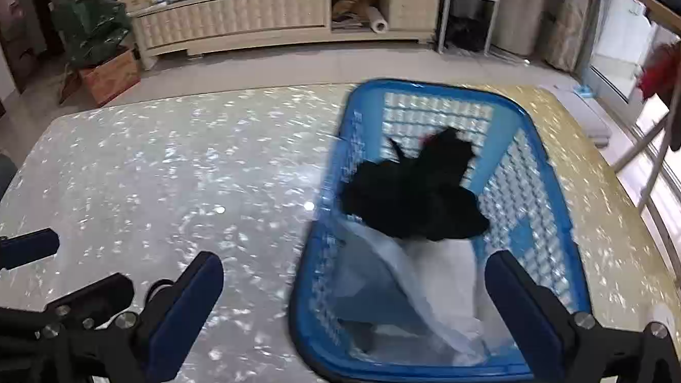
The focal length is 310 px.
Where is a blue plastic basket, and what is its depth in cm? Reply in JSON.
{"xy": [512, 180], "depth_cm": 28.3}
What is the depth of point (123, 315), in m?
0.061
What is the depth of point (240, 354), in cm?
23.3
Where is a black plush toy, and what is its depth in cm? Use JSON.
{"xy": [410, 198], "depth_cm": 19.4}
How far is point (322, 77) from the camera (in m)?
1.413
